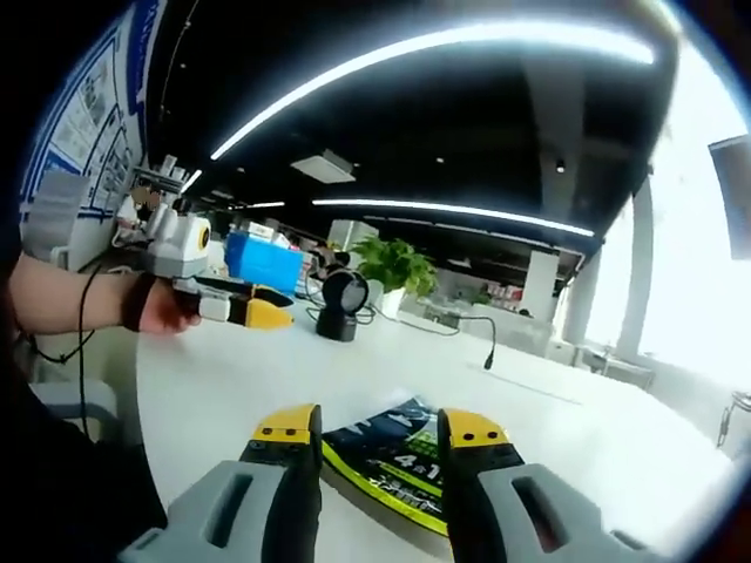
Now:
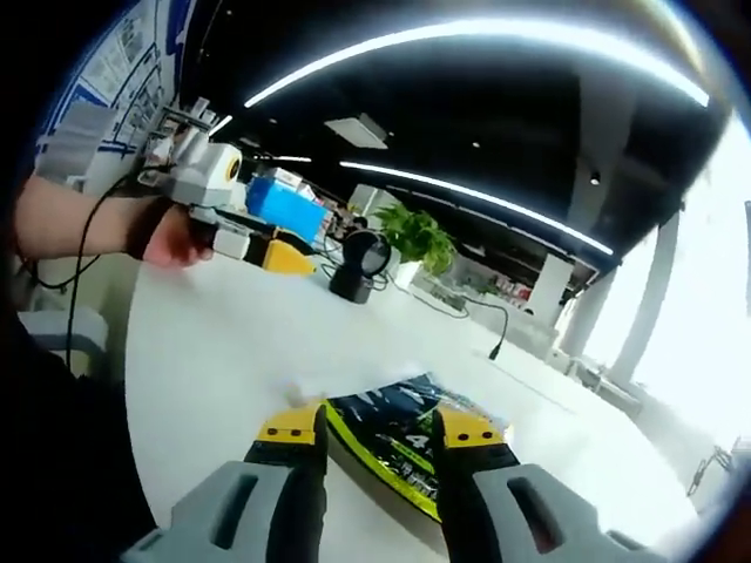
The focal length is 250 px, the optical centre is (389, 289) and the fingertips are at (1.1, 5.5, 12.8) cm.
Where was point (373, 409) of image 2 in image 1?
[362, 438]
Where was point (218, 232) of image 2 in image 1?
[202, 300]
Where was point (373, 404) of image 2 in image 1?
[362, 434]
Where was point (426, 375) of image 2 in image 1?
[414, 399]
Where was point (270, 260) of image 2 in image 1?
[251, 319]
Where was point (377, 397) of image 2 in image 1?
[366, 426]
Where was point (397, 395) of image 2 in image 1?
[385, 422]
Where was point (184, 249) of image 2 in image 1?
[174, 317]
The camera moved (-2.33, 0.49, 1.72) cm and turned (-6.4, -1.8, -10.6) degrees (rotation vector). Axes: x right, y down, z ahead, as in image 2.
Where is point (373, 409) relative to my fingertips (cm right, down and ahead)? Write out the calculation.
Match in image 1: (362, 438)
Lens distortion: too large to triangulate
Depth by eye: about 16.0 cm
Right of the camera: about -1.1 cm
Down from the camera: about 8.4 cm
From the fingertips = (right, down, depth) - fingertips = (-1.1, 8.4, 16.0) - (1.1, 5.5, 12.8) = (-2.2, 2.9, 3.2) cm
Would closing now pinch that exact spot? no
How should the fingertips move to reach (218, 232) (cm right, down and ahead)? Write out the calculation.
Match in image 1: (202, 300)
Lens distortion: too large to triangulate
Depth by eye: about 17.5 cm
Right of the camera: about -14.8 cm
Down from the camera: about -4.9 cm
From the fingertips = (right, down, depth) - fingertips = (-14.8, -4.9, 17.5) - (1.1, 5.5, 12.8) = (-15.9, -10.4, 4.7) cm
Would closing now pinch that exact spot? no
